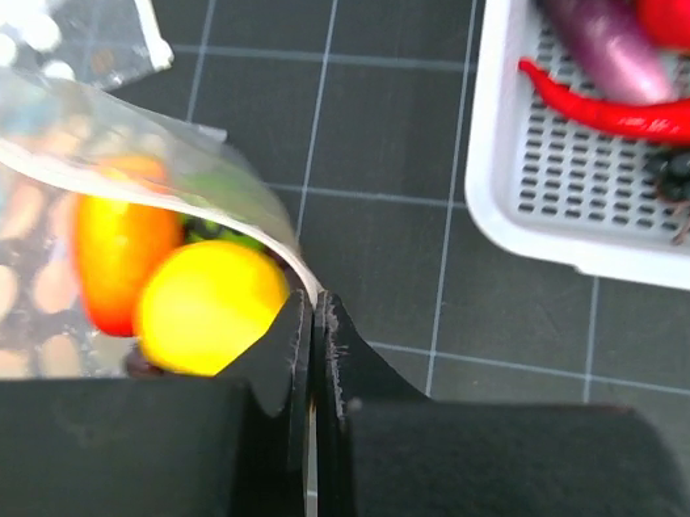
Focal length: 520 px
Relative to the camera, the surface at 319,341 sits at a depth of 10.6 centimeters.
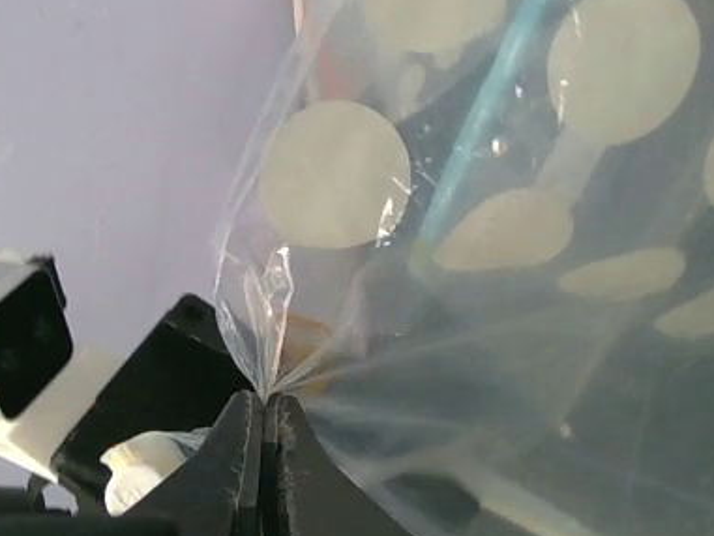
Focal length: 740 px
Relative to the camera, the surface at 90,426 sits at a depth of 22.9 centimeters.
